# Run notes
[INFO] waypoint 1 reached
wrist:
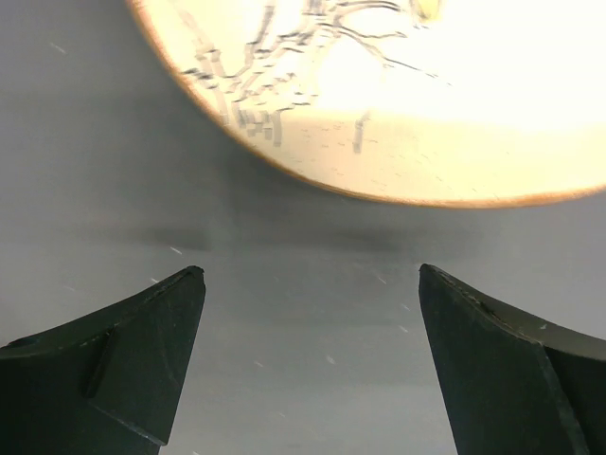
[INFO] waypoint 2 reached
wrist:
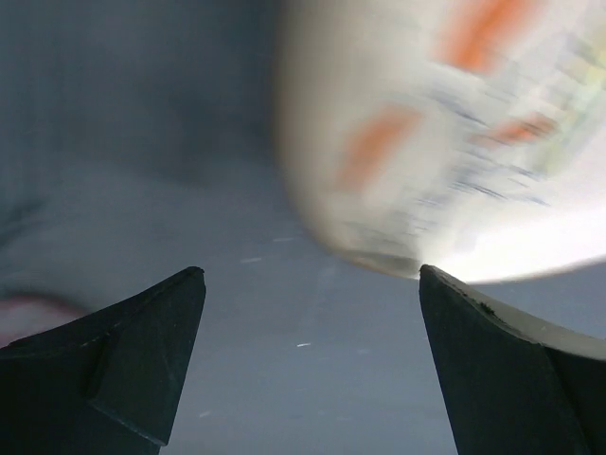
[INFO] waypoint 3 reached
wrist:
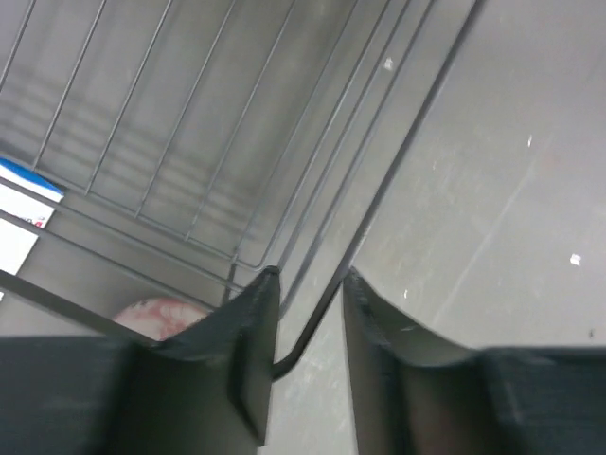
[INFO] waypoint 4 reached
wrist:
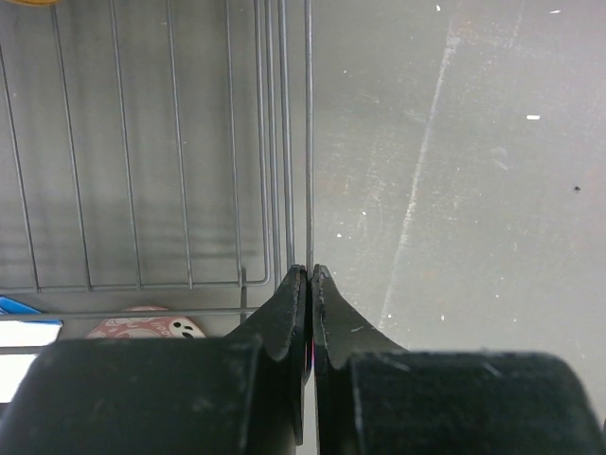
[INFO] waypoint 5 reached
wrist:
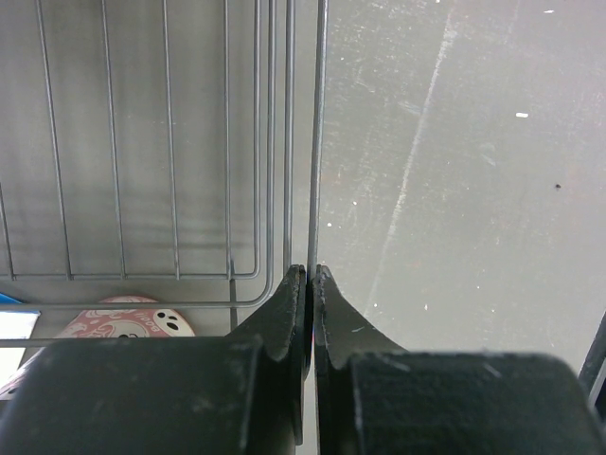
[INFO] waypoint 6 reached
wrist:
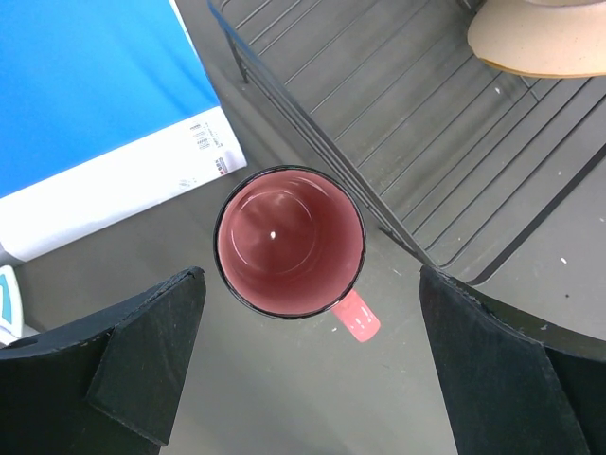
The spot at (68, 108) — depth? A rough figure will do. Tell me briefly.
About 11 in from the camera.

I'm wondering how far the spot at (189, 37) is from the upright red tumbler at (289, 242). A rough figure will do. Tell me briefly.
Looks like 7 in.

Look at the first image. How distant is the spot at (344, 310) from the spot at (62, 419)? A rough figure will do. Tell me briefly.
5 in

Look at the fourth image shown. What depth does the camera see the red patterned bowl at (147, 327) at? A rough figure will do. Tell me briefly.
Its depth is about 9 in.

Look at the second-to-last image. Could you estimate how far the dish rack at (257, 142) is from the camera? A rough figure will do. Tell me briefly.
Approximately 9 in.

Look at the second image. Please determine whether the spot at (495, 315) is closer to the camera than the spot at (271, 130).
Yep

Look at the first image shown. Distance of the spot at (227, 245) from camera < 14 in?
Yep

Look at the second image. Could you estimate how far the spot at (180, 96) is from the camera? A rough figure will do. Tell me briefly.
It's roughly 6 in from the lens.

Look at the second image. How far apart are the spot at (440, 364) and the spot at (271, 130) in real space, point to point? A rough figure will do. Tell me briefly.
About 4 in, straight-line.

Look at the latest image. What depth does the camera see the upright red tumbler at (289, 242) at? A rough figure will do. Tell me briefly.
Its depth is about 13 in.

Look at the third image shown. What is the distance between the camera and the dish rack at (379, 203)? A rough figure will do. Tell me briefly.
9 in.

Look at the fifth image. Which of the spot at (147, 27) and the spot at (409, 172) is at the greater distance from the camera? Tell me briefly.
The spot at (409, 172), I'd say.

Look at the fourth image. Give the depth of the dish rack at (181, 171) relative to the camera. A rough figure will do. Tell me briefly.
The depth is 9 in.

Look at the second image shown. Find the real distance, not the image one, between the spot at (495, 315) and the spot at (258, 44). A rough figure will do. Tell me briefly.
Estimated: 5 in.

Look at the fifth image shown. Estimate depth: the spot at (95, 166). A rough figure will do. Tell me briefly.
It's about 8 in away.

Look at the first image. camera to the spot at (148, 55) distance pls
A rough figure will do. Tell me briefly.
Approximately 5 in.

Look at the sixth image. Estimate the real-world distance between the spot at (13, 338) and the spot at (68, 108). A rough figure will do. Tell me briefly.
Estimated: 7 in.

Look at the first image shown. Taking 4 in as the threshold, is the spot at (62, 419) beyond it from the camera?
Nope

